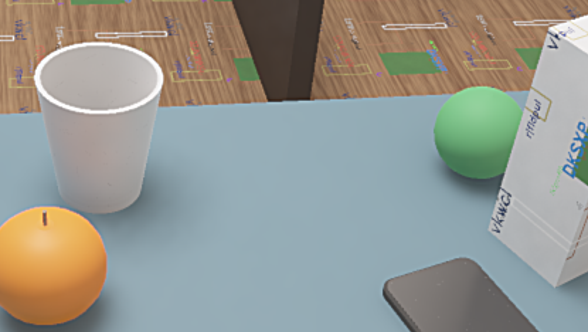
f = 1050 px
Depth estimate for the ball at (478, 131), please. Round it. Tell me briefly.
0.74 m, roughly.

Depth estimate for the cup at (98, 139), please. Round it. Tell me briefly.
0.65 m, roughly.

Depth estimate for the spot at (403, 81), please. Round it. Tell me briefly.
2.19 m, roughly.

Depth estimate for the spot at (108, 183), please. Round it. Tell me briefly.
0.68 m, roughly.

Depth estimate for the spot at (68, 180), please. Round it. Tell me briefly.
0.69 m, roughly.

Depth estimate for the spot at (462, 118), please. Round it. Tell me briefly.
0.74 m, roughly.

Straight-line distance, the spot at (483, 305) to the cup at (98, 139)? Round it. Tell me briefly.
Estimated: 0.26 m.

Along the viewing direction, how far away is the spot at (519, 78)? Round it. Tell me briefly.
2.25 m from the camera.

